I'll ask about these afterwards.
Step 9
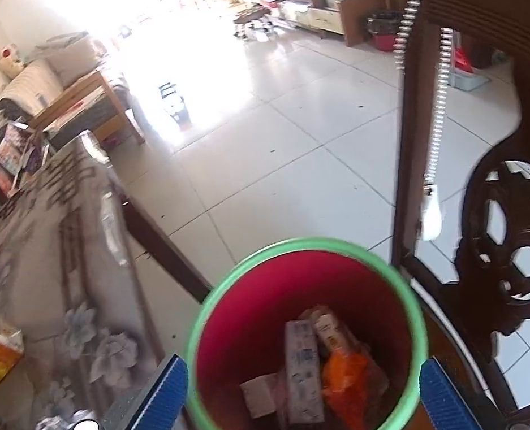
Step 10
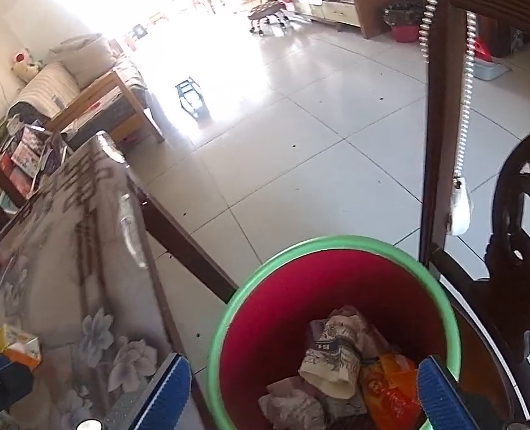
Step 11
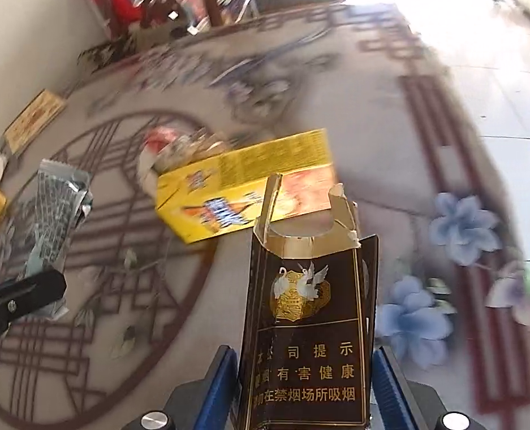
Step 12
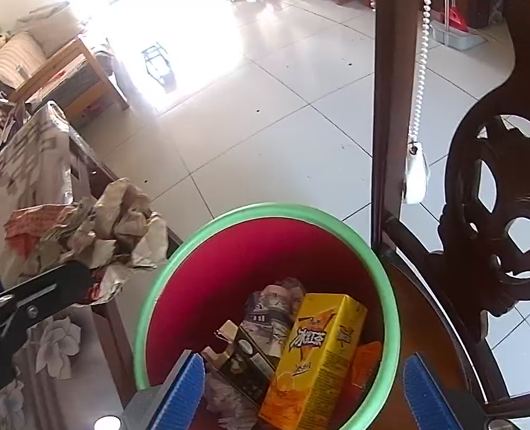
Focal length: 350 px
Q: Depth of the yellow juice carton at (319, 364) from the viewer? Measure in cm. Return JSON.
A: {"result_cm": 27.0}
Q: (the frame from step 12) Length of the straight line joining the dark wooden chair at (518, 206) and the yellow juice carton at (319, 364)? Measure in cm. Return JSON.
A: {"result_cm": 21.8}
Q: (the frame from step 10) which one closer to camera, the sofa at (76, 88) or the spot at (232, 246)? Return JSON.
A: {"result": "spot at (232, 246)"}
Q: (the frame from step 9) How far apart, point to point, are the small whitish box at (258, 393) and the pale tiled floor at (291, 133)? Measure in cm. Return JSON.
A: {"result_cm": 147.6}
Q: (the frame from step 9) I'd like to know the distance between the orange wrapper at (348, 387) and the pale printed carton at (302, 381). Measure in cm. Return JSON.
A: {"result_cm": 8.2}
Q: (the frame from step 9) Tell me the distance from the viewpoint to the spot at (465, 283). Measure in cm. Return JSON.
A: {"result_cm": 39.3}
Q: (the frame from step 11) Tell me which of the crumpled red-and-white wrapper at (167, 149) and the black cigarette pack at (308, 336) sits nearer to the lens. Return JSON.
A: {"result": "black cigarette pack"}
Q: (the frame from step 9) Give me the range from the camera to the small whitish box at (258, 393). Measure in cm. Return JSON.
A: {"result_cm": 39.5}
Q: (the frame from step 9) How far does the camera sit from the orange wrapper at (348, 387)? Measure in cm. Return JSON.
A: {"result_cm": 30.7}
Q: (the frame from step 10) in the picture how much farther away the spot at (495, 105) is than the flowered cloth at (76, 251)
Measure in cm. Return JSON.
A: {"result_cm": 92.2}
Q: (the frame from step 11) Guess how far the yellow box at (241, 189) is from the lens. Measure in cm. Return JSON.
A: {"result_cm": 24.7}
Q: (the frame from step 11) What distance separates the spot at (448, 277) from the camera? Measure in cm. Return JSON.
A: {"result_cm": 21.9}
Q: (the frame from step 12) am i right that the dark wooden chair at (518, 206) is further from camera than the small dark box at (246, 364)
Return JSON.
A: {"result": false}
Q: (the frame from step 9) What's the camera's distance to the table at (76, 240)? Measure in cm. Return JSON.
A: {"result_cm": 41.8}
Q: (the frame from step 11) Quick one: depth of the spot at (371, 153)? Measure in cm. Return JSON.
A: {"result_cm": 30.5}
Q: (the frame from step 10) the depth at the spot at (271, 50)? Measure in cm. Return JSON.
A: {"result_cm": 257.5}
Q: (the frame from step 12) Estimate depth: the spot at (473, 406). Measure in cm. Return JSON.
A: {"result_cm": 7.3}
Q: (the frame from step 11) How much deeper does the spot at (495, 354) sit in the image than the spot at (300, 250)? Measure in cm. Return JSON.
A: {"result_cm": 5.5}
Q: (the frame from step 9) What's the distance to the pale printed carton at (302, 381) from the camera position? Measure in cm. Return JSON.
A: {"result_cm": 37.4}
